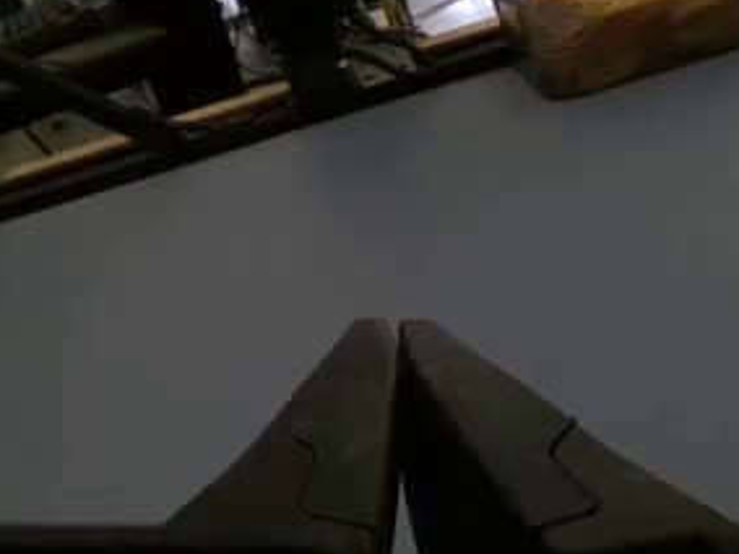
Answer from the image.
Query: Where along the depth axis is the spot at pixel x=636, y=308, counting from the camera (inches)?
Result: Around 15.2 inches.
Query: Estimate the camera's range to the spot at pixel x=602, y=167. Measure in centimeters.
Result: I'd say 51.5 centimeters.
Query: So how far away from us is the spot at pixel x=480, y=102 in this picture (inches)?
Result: It's about 26.3 inches away.
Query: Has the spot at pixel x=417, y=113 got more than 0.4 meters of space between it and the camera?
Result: Yes
